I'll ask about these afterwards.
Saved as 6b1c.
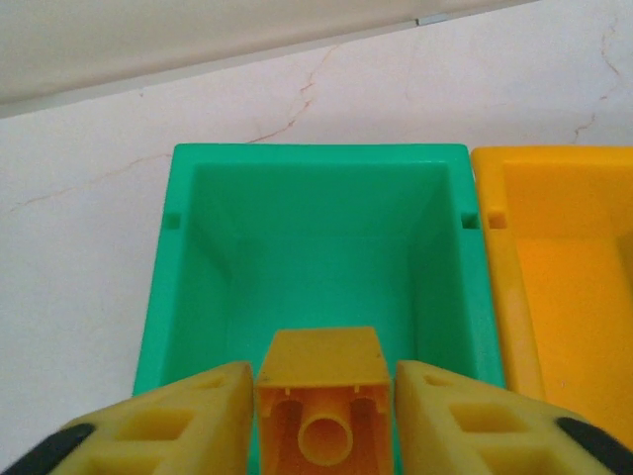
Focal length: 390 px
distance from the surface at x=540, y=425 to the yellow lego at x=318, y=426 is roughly 0.046 metres
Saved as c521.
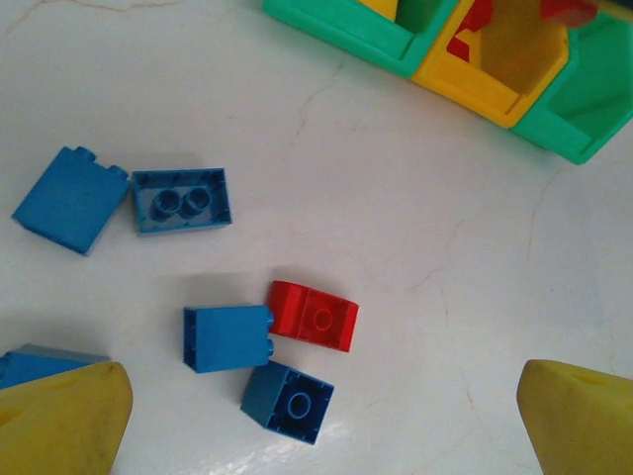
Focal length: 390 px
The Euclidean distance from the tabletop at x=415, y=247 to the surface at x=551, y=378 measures 0.234 metres.
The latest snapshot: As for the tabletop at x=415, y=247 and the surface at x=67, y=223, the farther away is the tabletop at x=415, y=247.
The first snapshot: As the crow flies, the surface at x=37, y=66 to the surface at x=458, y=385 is 0.309 metres.
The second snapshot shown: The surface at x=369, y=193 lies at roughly 0.296 metres from the camera.
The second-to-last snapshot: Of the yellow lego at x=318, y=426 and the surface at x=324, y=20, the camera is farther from the surface at x=324, y=20.
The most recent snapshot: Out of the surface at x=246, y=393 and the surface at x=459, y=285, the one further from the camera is the surface at x=459, y=285.
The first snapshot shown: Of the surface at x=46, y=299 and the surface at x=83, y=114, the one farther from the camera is the surface at x=83, y=114.
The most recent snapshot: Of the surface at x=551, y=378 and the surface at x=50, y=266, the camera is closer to the surface at x=551, y=378.
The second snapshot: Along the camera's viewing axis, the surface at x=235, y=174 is 0.245 metres out.
